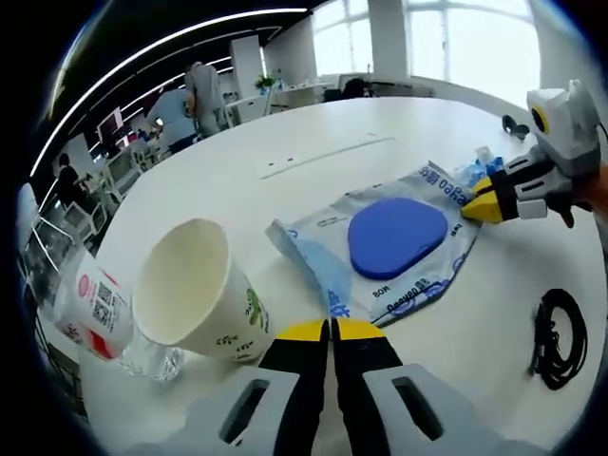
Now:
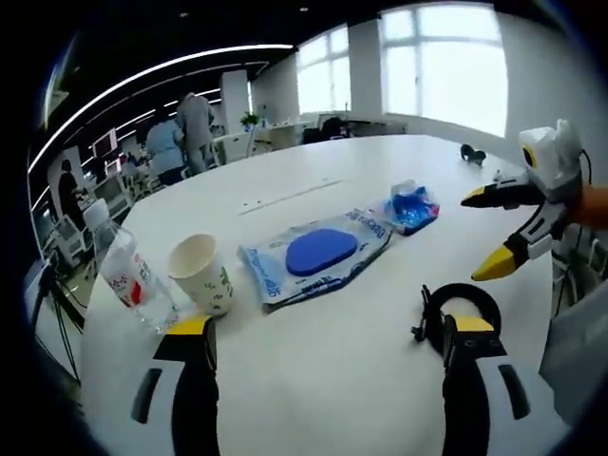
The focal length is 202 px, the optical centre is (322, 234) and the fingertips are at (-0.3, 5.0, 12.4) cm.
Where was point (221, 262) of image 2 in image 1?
[243, 273]
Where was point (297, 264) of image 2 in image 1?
[371, 261]
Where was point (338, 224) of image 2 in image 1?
[414, 191]
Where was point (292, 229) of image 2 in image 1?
[348, 196]
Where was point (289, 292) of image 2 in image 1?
[367, 311]
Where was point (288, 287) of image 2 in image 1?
[362, 303]
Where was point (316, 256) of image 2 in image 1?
[399, 244]
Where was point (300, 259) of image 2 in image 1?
[374, 252]
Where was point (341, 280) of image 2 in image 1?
[442, 285]
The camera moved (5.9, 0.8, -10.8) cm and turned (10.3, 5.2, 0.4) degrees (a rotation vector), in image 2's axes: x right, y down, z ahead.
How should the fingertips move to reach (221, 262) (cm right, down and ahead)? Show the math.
Match in image 1: (243, 273)
Lens distortion: small
Without the rotation = (243, 273) rotated by (-10.3, -5.2, -0.4) degrees = (216, 316)
Disparity in y = 316 - 262 = 54 px
Pixels from centre = 316 - 234 = 82 px
Depth = (focal length * move down - pixels from centre * move ahead) / disparity = (202 * 0.8 - 82 * (-10.8)) / 54 = (161.6 - (-885.6)) / 54 = 1047.2 / 54 = 19.4 cm
Right of the camera ~ -10.8 cm
Down from the camera ~ 3.0 cm
From the fingertips = (right, down, depth) - fingertips = (-10.8, 3.0, 19.4) - (-0.3, 5.0, 12.4) = (-10.5, -2.0, 7.0) cm
If I closed now, would that point be between the fingertips? no
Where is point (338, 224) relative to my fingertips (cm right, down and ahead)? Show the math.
Match in image 1: (414, 191)
Lens distortion: too large to triangulate
Depth by eye ~ 33.3 cm
Right of the camera = (x - centre x) * depth / focal length = (338 - 322) * 33.3 / 202 = 2.6 cm
Down from the camera = (y - centre y) * depth / focal length = (224 - 234) * 33.3 / 202 = -1.6 cm
From the fingertips = (right, down, depth) - fingertips = (2.6, -1.6, 33.3) - (-0.3, 5.0, 12.4) = (2.9, -6.6, 20.9) cm
If I closed now, would that point be between the fingertips? no
